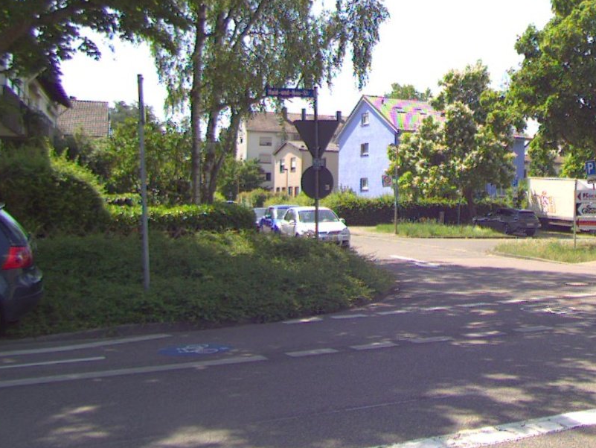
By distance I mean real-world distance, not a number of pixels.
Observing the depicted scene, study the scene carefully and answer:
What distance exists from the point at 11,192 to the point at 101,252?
441 centimetres

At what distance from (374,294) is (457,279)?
105 inches

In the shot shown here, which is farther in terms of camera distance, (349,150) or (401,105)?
(349,150)

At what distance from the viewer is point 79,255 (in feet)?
36.8

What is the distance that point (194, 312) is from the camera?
9644 mm

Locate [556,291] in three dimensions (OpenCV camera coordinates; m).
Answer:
(4.08, 1.05, 11.16)

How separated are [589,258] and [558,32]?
7116 mm

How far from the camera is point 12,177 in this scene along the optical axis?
48.5 ft

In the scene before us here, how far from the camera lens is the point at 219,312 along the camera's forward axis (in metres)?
9.85

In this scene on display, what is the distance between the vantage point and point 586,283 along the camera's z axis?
12425 mm

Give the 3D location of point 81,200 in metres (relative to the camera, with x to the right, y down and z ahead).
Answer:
(-4.09, -0.47, 15.27)

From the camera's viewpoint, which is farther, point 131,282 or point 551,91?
point 551,91

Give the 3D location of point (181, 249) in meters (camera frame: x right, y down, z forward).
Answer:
(-1.66, 0.35, 11.36)

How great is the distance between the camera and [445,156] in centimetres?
4446

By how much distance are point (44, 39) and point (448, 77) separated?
109 ft

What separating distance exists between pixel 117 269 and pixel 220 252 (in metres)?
1.50

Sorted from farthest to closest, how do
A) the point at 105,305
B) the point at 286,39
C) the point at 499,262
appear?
the point at 286,39 → the point at 499,262 → the point at 105,305

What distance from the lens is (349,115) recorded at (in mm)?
64084

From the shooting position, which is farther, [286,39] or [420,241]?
[420,241]

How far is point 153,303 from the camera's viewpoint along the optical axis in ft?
31.4

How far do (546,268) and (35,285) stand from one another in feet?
34.2

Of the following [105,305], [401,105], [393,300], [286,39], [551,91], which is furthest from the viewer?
[401,105]

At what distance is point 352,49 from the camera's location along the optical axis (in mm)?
19226
